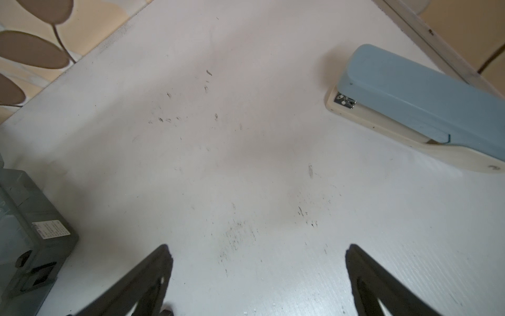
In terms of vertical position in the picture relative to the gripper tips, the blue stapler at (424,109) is further up.
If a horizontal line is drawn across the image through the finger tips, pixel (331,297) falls below it.
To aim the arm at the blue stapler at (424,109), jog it 12.7 cm right and 5.6 cm up.
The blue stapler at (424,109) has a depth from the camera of 13.5 cm.
